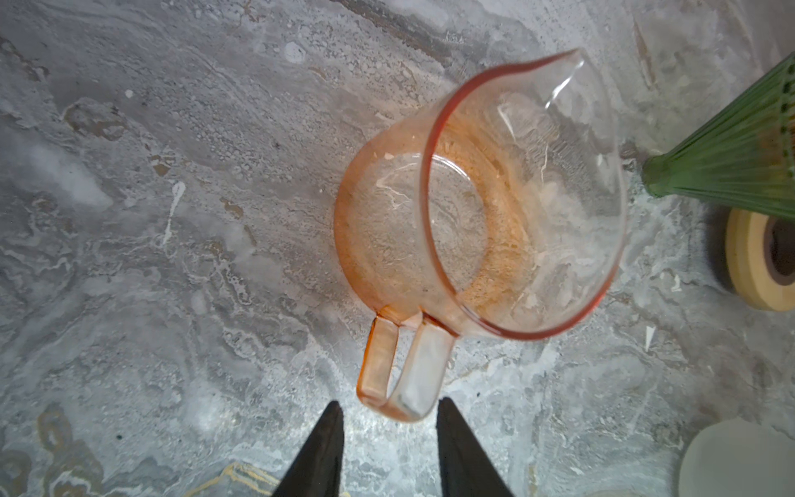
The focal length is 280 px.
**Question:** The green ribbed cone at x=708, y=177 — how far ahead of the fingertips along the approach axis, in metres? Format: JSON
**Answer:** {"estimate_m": 0.114}

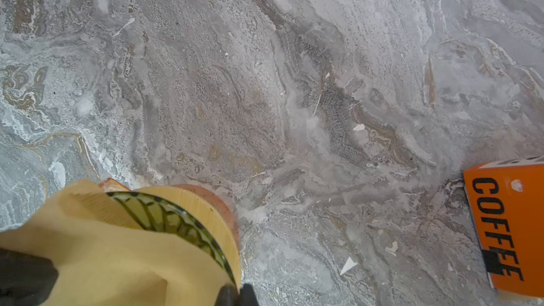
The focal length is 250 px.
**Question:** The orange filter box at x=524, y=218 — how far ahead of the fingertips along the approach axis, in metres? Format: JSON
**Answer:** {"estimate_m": 0.107}

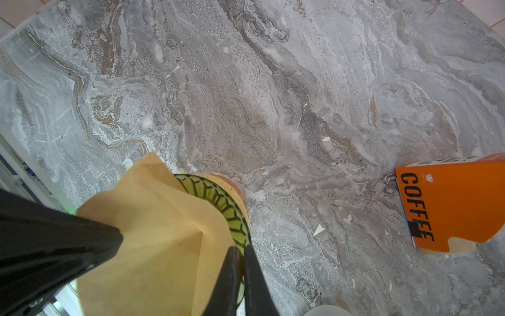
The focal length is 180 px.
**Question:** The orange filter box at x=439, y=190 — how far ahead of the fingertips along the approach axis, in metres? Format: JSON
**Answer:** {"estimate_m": 0.118}

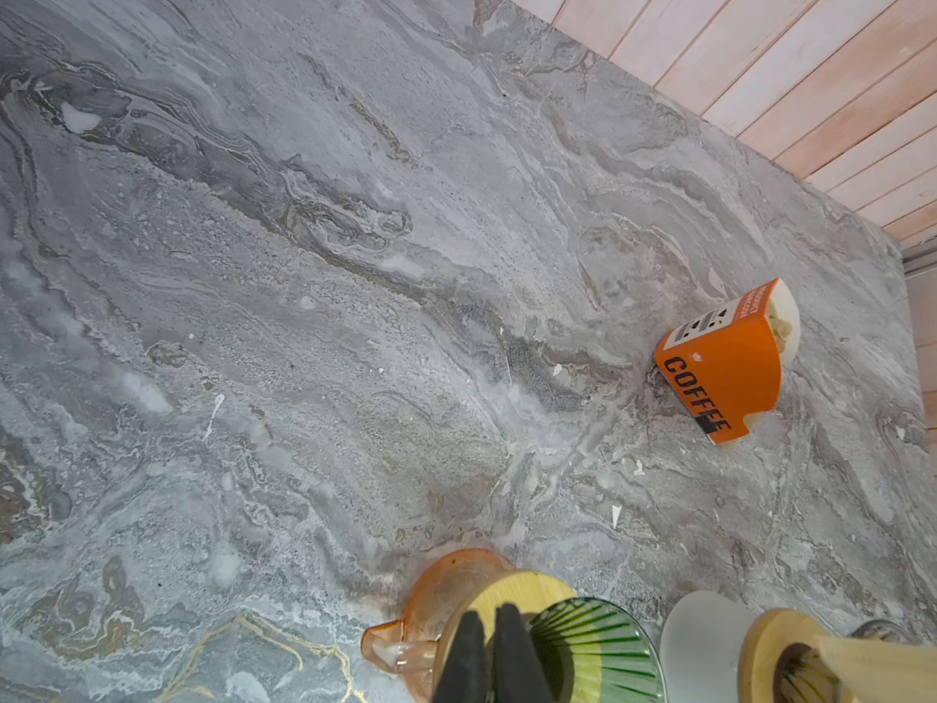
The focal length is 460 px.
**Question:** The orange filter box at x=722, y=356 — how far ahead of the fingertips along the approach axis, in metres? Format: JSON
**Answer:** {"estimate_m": 0.310}

